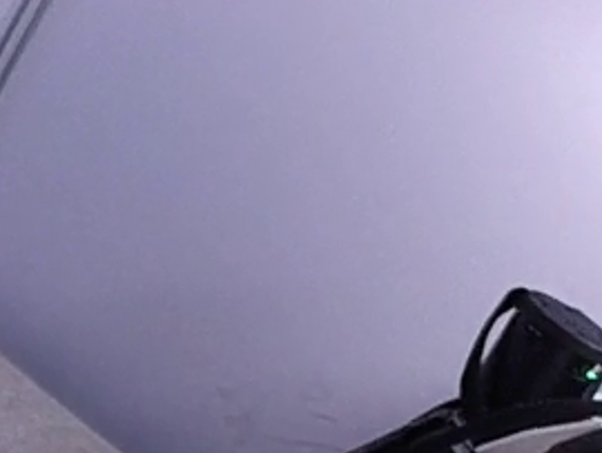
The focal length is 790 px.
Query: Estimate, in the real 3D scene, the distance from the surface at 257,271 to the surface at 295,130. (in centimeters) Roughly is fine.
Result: It comes to 16 centimeters.
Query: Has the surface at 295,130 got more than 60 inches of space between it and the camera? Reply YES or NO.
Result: NO.
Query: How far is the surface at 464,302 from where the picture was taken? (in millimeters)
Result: 819 millimeters or so.
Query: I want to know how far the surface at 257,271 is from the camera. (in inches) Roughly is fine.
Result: Maybe 34 inches.
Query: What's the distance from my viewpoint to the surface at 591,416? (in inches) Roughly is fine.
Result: Estimated at 11 inches.
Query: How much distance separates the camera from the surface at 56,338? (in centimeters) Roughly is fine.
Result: I'd estimate 92 centimeters.
